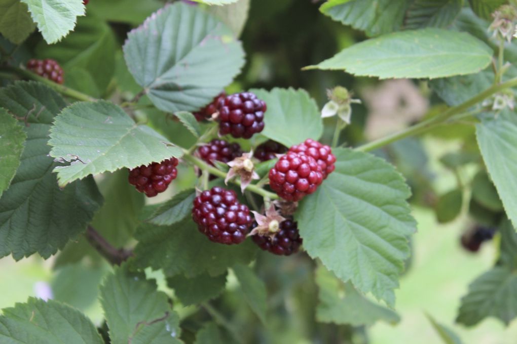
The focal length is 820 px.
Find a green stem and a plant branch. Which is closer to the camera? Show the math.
Green stem: pixel (223, 175), depth ≈ 28.1 cm
Plant branch: pixel (107, 247), depth ≈ 33.0 cm
Comparison: 28.1 < 33.0
Answer: green stem
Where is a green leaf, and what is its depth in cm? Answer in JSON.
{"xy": [412, 55], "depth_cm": 30.0}
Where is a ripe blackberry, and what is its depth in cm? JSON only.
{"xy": [222, 216], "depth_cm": 27.1}
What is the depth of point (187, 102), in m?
0.308
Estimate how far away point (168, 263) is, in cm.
29.9
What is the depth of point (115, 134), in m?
0.263
